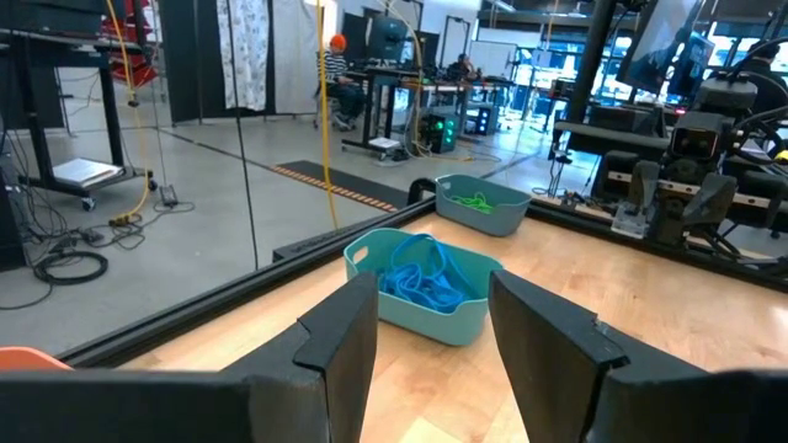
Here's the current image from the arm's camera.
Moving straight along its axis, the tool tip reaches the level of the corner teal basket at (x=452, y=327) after 21.3 cm.
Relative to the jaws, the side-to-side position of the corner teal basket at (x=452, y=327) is 3.9 cm to the right.
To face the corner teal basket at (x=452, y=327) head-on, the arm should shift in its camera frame down.
